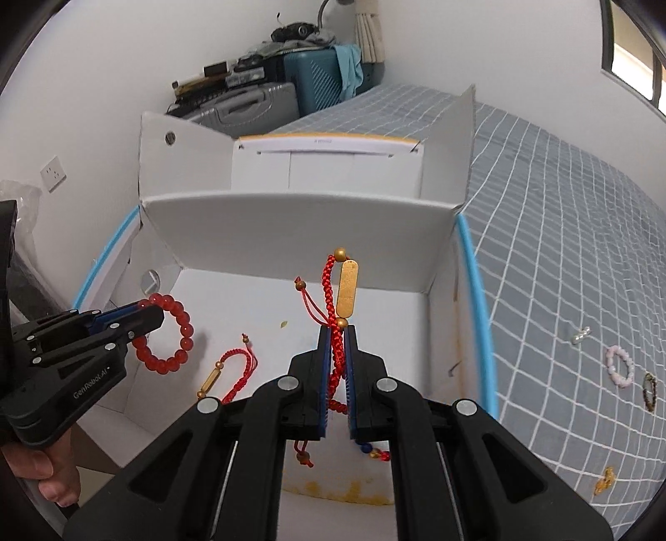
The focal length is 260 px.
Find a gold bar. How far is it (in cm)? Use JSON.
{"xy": [350, 267], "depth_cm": 13.0}
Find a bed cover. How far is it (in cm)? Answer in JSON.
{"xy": [537, 205], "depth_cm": 42.3}
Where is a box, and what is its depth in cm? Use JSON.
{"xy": [229, 220], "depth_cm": 23.4}
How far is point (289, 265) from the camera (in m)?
0.28
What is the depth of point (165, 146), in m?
0.25
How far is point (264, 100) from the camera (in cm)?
67.2
